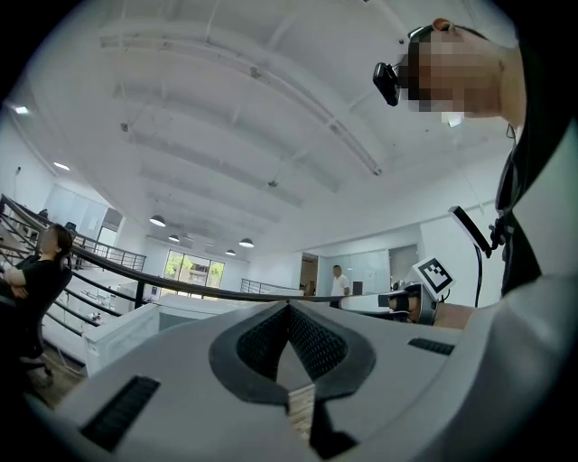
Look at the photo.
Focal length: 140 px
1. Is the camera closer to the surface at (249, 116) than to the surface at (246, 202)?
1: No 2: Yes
2
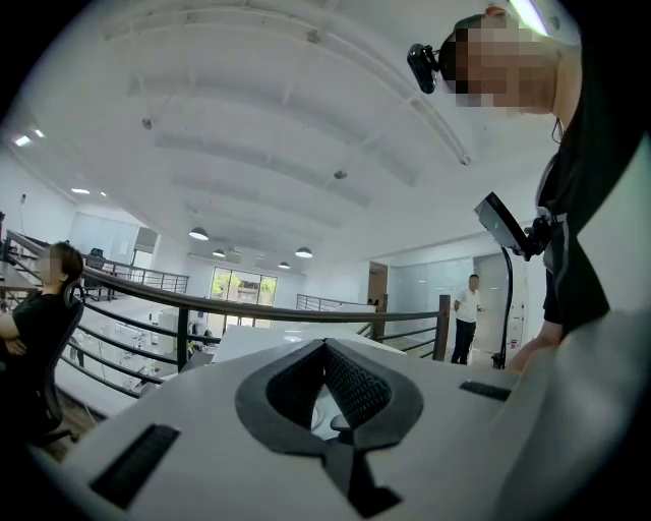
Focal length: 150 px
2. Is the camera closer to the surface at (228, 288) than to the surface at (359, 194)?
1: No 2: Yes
1
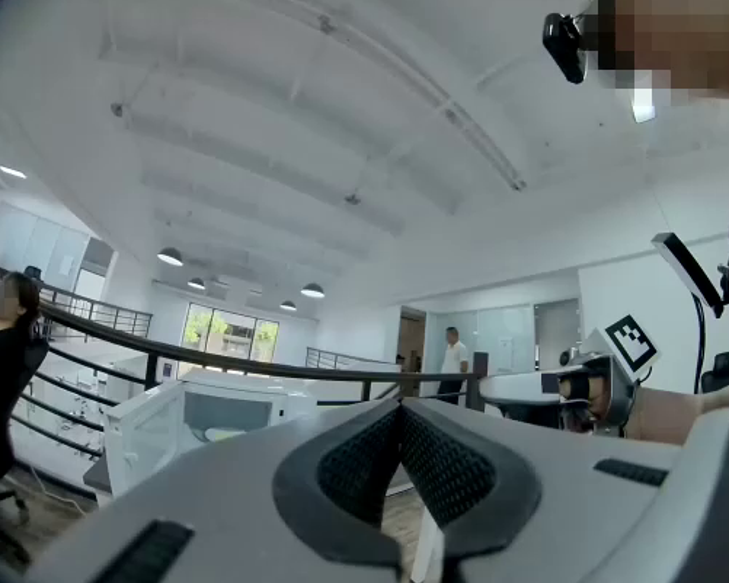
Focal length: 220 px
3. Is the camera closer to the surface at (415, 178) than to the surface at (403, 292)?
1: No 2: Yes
2
